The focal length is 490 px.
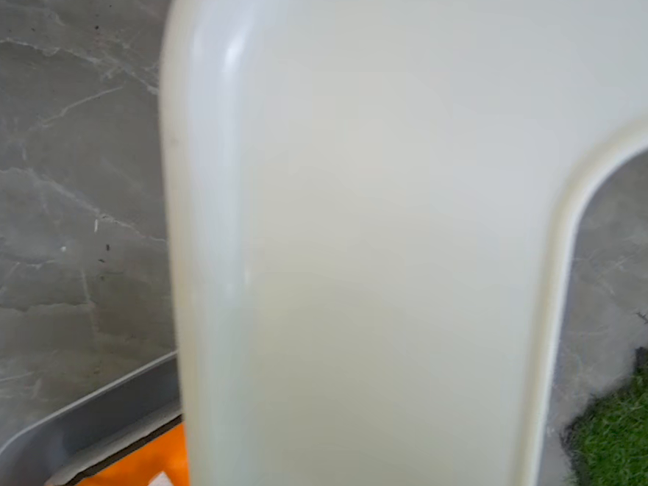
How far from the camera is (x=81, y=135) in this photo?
13.08 inches

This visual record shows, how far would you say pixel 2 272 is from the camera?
303 millimetres

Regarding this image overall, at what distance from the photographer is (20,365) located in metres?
0.295

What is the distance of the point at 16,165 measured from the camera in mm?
318

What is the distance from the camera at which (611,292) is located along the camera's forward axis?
0.424 metres

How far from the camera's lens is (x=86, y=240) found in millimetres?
319

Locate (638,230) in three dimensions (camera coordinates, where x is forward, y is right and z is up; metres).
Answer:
(0.445, 0.288, 0.009)

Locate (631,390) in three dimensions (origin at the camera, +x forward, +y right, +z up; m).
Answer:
(0.404, 0.263, -0.119)

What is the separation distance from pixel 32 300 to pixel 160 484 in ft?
0.497

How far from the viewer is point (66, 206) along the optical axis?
321 millimetres

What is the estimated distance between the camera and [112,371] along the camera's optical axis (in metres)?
0.307

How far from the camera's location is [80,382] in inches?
11.85

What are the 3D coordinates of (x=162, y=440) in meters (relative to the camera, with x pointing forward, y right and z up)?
(0.231, -0.077, -0.089)

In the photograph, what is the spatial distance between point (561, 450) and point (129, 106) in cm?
40.5
